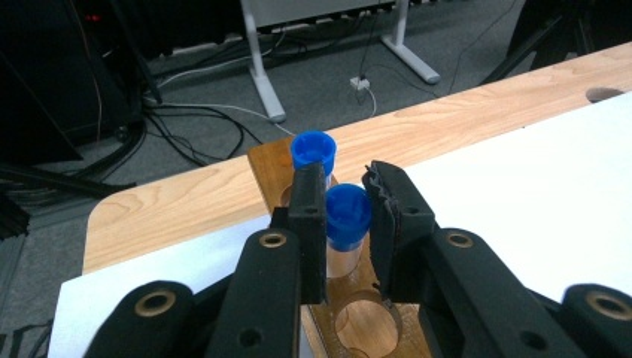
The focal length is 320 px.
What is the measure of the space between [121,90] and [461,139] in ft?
4.21

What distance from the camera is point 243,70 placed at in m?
1.67

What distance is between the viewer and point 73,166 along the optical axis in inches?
47.10

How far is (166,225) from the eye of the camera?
27.3 centimetres

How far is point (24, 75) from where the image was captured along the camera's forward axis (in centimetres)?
98.3

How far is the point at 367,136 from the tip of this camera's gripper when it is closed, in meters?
0.23

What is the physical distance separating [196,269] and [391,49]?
1716mm

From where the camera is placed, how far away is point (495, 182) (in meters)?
0.26

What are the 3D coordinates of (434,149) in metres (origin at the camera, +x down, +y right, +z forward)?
(-0.029, 0.117, 0.319)

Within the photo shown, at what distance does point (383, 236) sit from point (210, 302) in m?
0.04

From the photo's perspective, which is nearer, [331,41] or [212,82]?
[212,82]

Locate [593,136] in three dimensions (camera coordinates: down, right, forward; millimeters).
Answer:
(-39, 253, 292)

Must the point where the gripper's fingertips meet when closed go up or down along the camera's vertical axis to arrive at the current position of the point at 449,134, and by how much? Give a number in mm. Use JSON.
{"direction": "up", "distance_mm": 53}

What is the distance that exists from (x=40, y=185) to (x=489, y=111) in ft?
3.93

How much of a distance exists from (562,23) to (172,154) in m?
1.58

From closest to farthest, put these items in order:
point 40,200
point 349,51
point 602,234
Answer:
point 602,234
point 40,200
point 349,51

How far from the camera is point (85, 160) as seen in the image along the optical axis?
1.23 metres

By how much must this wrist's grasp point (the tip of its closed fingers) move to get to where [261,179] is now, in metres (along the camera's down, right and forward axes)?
(-0.007, -0.036, 0.047)

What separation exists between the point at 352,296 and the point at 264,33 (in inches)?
78.06

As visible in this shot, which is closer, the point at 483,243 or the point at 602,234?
the point at 483,243

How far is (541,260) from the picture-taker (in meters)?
0.21

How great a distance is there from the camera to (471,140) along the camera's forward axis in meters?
0.33

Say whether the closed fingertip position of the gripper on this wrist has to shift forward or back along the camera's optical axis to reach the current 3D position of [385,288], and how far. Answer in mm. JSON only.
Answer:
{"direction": "back", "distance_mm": 31}

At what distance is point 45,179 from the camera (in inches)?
38.03

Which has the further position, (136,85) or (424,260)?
(136,85)

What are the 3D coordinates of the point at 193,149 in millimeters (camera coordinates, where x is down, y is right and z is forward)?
(-116, -483, 1272)

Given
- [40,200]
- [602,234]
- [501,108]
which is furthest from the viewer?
[40,200]
